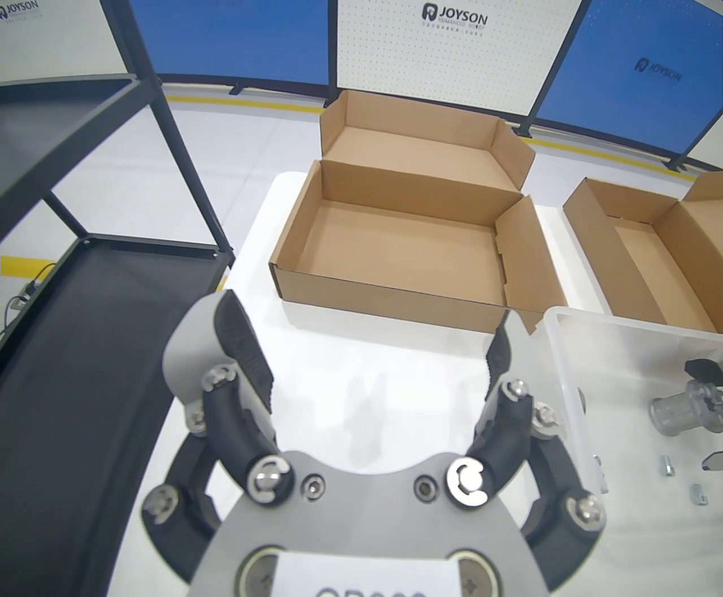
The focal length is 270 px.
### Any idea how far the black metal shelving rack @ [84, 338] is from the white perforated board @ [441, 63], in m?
roughly 2.103m

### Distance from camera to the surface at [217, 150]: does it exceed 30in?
yes

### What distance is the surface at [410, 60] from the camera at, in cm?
roughly 156.3cm

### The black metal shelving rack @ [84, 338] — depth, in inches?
roughly 15.7in

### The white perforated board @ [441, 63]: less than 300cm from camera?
yes

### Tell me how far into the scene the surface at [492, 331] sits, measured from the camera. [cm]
roughly 32.4cm

